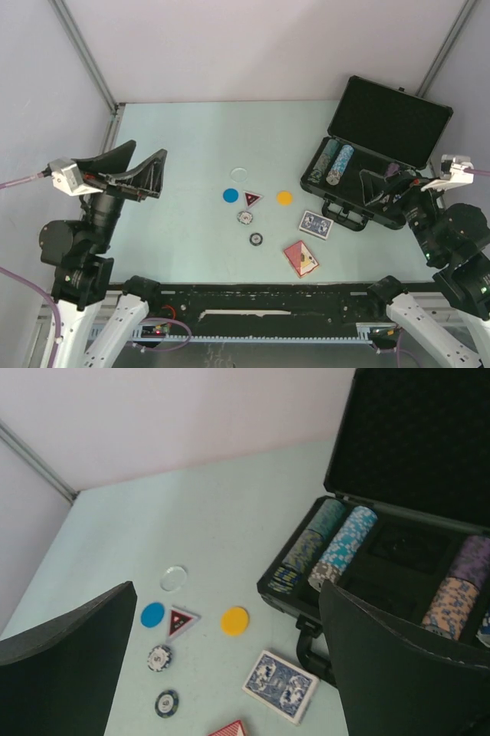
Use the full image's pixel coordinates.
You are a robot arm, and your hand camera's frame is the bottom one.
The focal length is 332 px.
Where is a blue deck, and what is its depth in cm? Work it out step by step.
Position in the image: (280, 685)
Edge pixels: (251, 671), (310, 702)
Size in pixels = sqrt((310 - 251)**2 + (702 - 671)**2) = 67 px
True size ~ 9.1 cm
Distance = focal length * true size / size in pixels = 332 * 9.1 / 67 = 45.1 cm
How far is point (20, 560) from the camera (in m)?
0.917
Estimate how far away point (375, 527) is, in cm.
49.4
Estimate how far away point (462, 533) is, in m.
0.436
